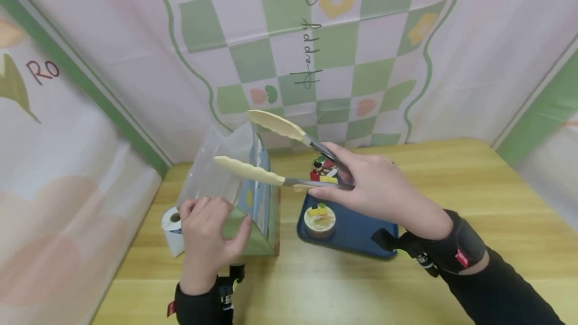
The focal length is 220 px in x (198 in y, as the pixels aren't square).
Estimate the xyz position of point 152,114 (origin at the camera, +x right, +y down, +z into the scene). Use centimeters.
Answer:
(-35.0, -14.7, 59.9)

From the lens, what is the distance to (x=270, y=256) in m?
0.49

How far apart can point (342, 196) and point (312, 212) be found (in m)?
0.23

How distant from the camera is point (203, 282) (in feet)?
0.93

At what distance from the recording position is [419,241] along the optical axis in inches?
10.02

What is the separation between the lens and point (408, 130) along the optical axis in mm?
623

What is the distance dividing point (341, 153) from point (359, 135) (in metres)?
0.41

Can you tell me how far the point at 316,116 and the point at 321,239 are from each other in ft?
1.14

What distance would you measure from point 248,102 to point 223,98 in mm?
61

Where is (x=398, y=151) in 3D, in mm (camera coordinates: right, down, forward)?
(362, -36, 651)

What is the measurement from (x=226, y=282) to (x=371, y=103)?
533 millimetres

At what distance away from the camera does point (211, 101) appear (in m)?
0.55

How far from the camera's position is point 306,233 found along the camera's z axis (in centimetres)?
50.9

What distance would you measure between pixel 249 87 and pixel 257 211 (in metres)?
0.33

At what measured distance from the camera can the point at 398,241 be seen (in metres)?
0.28

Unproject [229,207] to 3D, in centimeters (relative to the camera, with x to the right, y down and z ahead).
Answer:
(-6.5, 6.6, 28.4)

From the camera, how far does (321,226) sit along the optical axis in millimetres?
452

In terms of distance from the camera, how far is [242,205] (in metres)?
0.31
